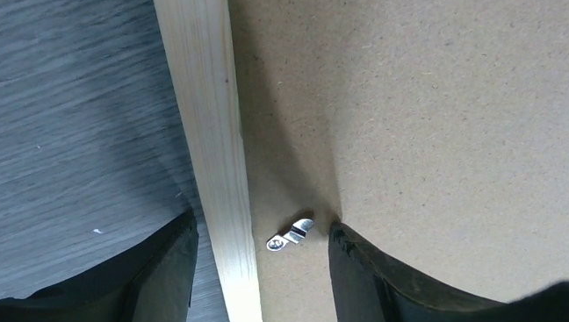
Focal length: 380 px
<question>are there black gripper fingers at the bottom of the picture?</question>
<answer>yes, there are</answer>
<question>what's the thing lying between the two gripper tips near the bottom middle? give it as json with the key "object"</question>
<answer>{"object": "small shiny metal clip"}</answer>
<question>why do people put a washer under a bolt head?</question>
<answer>it spreads the clamping load and helps protect the surface underneath.</answer>
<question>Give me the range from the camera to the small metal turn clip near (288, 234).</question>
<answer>~15.6 cm</answer>
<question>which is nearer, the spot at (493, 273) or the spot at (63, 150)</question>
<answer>the spot at (63, 150)</answer>
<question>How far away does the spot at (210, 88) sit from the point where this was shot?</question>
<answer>~10.4 cm</answer>
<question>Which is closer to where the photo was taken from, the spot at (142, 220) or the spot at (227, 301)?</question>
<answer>the spot at (142, 220)</answer>
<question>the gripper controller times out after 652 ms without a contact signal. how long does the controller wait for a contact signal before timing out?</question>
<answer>652 ms</answer>
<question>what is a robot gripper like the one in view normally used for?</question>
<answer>it's used for grabbing, holding and moving objects.</answer>
